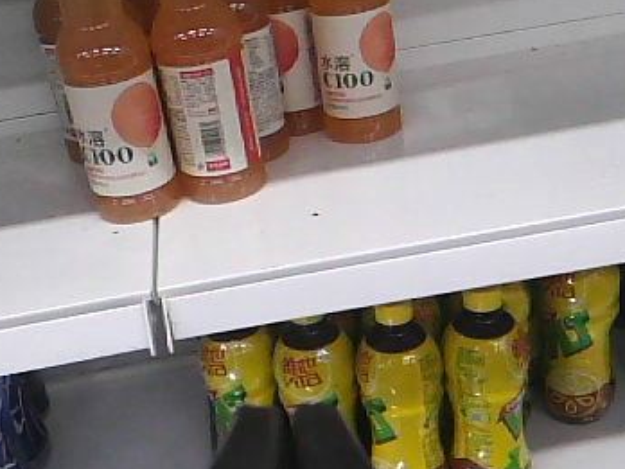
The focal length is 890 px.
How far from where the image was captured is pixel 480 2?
2.773 feet

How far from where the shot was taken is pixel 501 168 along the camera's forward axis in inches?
25.38

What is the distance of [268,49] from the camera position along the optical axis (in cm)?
67.5

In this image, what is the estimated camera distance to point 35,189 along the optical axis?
2.344 ft

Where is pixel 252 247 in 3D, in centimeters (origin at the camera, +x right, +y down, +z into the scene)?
(-4.0, 0.8, 58.7)

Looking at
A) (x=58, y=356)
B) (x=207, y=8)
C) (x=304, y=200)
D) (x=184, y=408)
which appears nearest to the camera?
(x=58, y=356)

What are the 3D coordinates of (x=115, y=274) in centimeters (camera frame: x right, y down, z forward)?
(-12.9, 2.6, 57.8)

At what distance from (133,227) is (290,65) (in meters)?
0.191

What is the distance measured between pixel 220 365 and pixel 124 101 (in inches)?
9.53

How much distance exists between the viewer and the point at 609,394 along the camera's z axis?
82.0cm

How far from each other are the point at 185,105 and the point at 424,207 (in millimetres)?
179

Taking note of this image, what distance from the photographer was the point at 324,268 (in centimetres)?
55.6

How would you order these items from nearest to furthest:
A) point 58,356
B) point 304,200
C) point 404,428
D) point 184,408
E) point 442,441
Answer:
point 58,356 < point 304,200 < point 404,428 < point 442,441 < point 184,408

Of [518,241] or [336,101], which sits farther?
[336,101]

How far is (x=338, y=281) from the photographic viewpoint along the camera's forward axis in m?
0.556

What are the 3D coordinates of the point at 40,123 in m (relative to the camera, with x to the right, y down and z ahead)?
(-0.256, -0.105, 0.834)

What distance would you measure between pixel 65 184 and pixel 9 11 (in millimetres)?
187

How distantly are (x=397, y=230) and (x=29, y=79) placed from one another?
0.421 metres

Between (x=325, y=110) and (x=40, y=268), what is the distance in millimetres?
265

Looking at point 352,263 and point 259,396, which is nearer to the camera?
point 352,263

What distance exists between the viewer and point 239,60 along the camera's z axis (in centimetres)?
61.7

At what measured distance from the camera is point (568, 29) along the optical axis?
0.864m

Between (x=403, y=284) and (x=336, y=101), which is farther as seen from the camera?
(x=336, y=101)
